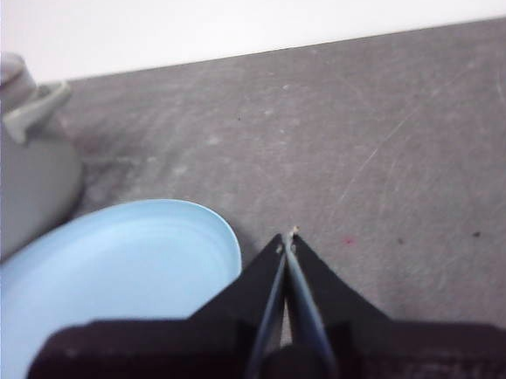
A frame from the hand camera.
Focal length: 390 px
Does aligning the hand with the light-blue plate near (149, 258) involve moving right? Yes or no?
no
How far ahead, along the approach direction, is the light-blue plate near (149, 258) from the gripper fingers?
About 0.153 meters.
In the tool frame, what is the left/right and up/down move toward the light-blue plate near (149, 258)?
Left by 0.109 meters; down by 0.110 meters.
